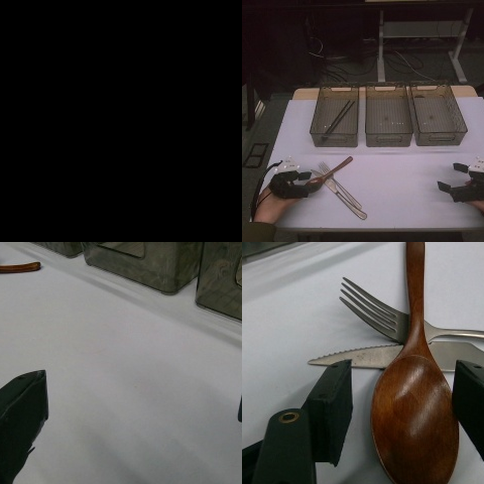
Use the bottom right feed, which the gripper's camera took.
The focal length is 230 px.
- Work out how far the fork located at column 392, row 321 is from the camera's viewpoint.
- ~14cm
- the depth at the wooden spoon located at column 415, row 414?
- ~9cm
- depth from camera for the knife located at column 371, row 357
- ~13cm
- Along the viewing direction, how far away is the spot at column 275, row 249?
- ~16cm
